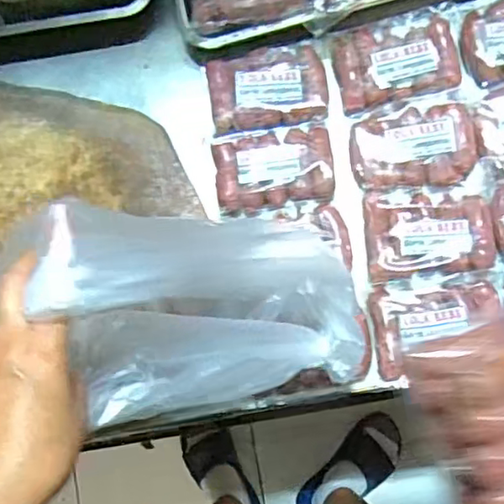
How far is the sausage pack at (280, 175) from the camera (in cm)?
65.9
